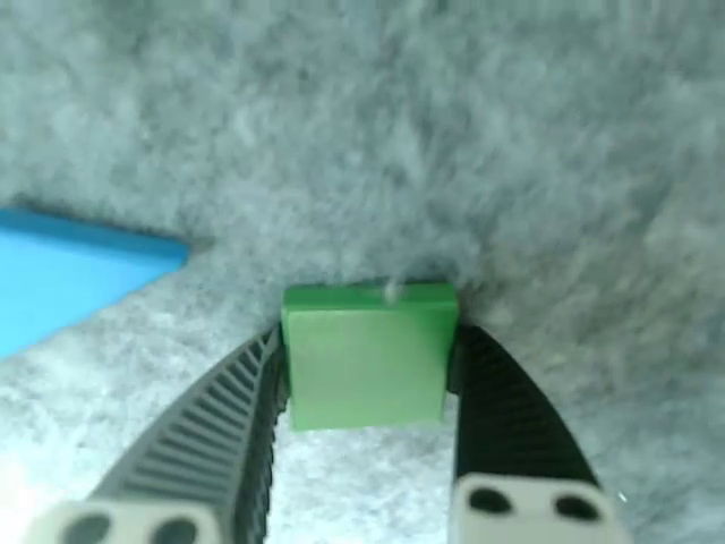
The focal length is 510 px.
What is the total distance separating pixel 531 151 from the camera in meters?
0.093

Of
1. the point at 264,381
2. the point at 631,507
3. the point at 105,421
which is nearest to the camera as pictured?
the point at 264,381

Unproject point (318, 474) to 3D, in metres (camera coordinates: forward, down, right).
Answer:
(0.144, 0.058, -0.009)

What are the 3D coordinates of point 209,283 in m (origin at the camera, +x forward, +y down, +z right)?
(0.103, 0.003, -0.028)

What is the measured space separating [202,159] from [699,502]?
0.203 meters

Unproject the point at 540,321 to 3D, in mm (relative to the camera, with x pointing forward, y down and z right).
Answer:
(119, 13, 44)

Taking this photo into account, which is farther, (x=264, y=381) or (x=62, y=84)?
(x=264, y=381)

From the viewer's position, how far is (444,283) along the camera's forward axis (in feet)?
0.352

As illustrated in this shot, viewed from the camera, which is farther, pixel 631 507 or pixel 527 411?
pixel 631 507

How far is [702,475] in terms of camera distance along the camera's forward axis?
17.0 centimetres

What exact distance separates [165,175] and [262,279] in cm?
2.7

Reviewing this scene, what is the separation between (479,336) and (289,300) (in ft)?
0.138

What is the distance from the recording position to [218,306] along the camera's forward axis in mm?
106

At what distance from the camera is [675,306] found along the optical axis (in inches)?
4.74

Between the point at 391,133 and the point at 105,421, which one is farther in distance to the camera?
the point at 105,421

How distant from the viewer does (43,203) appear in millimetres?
90

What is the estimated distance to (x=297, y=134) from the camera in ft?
0.284

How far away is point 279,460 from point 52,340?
0.210ft

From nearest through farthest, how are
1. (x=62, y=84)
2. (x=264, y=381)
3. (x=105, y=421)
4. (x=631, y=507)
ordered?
1. (x=62, y=84)
2. (x=264, y=381)
3. (x=105, y=421)
4. (x=631, y=507)

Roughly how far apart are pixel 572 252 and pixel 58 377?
0.114 metres

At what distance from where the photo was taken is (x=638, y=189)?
0.328 ft

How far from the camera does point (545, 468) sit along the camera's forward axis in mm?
81
